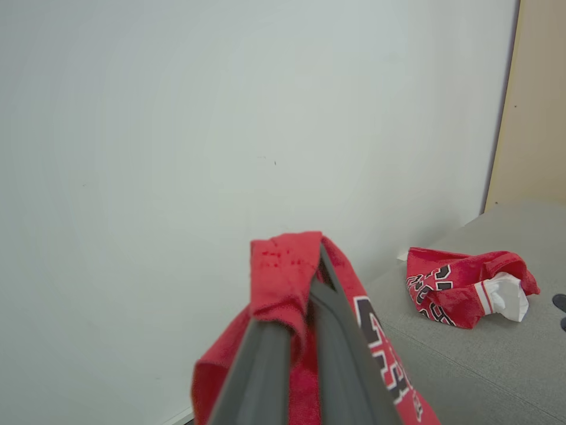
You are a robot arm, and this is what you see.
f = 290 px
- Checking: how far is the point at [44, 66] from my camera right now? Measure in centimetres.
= 39.5
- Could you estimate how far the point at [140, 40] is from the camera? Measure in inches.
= 17.9
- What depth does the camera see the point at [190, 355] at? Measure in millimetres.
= 630
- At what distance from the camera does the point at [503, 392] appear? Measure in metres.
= 0.377
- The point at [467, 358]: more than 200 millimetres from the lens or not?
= yes
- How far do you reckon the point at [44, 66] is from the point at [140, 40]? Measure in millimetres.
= 138
